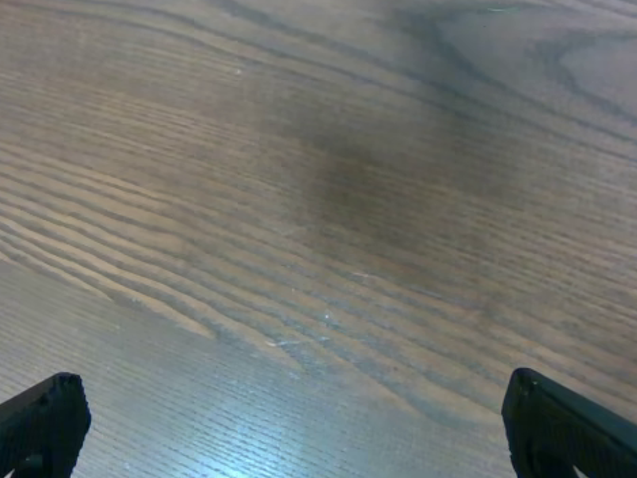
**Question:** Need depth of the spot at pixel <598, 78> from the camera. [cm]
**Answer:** That's 30.5 cm.

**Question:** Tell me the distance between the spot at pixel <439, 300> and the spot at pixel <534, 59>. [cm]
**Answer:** Looks like 17.9 cm.

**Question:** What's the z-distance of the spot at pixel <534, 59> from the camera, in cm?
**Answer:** About 30.9 cm from the camera.

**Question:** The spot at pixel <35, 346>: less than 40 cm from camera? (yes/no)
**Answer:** Yes.

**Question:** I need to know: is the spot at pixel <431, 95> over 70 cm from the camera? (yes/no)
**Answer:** No.

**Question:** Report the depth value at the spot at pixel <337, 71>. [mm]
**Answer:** It's roughly 313 mm from the lens.

